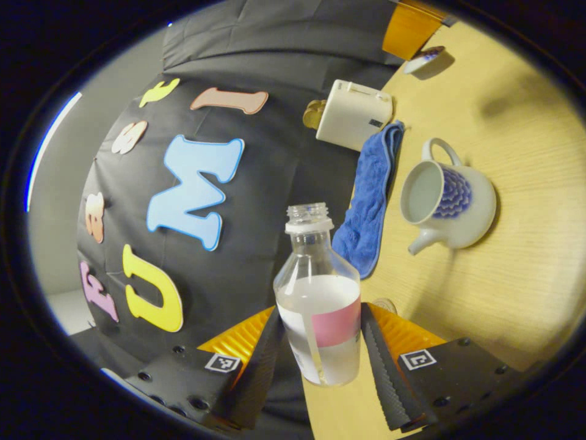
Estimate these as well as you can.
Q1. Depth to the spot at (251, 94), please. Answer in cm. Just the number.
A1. 53.9

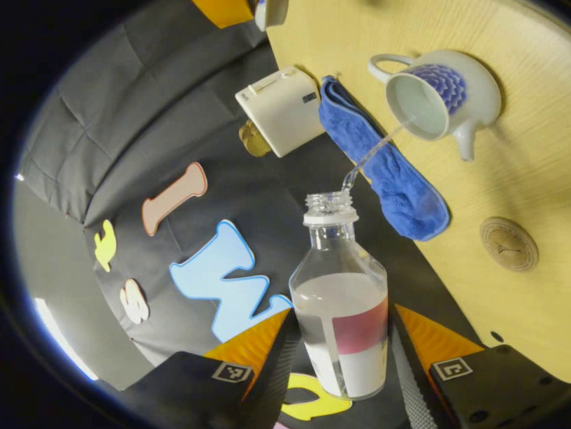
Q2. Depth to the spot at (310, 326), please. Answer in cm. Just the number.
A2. 10.7

